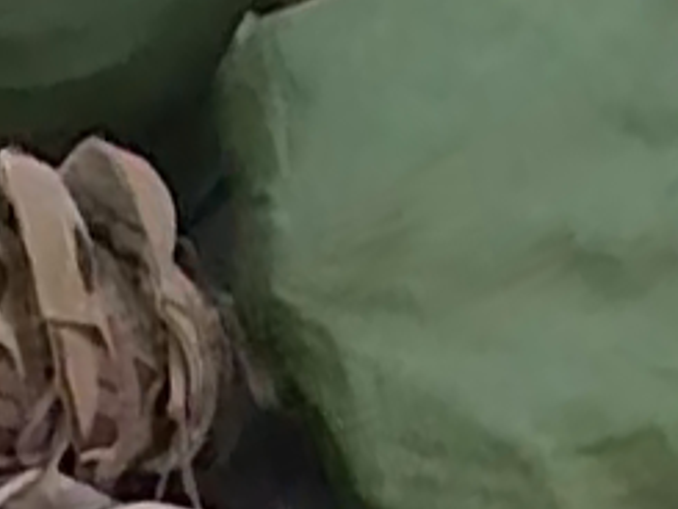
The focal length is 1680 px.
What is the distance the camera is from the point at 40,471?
3.180 ft

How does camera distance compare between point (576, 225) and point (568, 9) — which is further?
point (568, 9)

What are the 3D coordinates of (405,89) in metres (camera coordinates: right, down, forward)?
(0.041, -0.101, 1.040)

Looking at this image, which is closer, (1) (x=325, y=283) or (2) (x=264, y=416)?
(1) (x=325, y=283)

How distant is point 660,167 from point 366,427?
0.839ft

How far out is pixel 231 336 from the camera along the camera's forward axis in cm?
110.7

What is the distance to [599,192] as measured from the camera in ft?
3.46

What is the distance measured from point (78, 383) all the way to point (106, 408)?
0.03 m

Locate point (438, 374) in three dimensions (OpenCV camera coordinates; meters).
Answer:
(0.060, 0.073, 1.018)

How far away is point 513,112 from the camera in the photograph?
1.07 metres

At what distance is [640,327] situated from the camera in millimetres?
1021

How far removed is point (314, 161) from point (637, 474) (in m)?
0.27

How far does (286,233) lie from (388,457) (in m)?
0.15

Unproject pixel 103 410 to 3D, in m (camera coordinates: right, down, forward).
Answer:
(-0.137, 0.091, 0.968)

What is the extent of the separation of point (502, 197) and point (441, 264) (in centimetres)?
5.7

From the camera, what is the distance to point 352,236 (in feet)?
3.34

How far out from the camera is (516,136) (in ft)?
3.47

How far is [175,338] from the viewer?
0.97 metres

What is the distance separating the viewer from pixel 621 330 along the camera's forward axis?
1.02 meters

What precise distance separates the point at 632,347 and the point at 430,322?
122 millimetres
